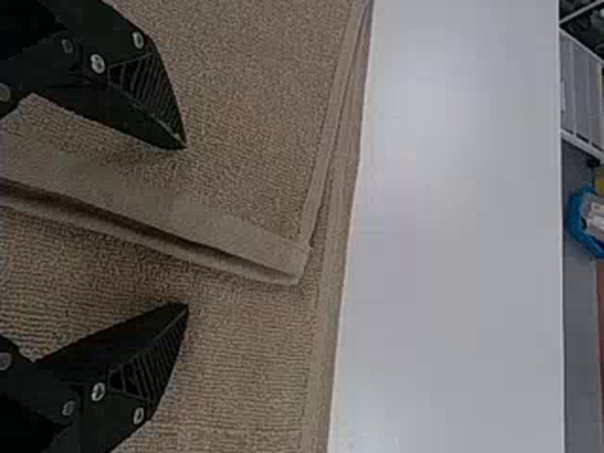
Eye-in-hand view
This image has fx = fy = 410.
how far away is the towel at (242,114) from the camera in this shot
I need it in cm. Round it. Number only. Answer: 22
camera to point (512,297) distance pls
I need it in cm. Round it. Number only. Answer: 30
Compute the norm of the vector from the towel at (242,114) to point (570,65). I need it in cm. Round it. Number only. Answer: 211
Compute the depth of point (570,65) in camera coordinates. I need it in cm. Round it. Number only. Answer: 176
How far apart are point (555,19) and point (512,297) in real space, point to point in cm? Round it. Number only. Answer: 30
